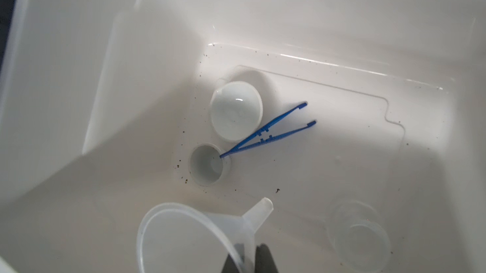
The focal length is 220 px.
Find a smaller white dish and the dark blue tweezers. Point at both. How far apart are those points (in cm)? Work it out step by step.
Smaller white dish: pixel (235, 102), depth: about 25.1 cm
Dark blue tweezers: pixel (240, 147), depth: about 26.2 cm
Offset in the image plane: about 4.9 cm
Depth offset = 26.2 - 25.1 = 1.1 cm
Straight-line distance = sqrt(offset in the image plane^2 + depth offset^2) = sqrt(4.9^2 + 1.1^2) = 5.0 cm
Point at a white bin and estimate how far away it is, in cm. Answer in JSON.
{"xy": [420, 36], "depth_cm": 15.5}
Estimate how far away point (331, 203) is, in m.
0.23
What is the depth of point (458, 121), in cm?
19.2
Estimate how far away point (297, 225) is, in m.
0.24
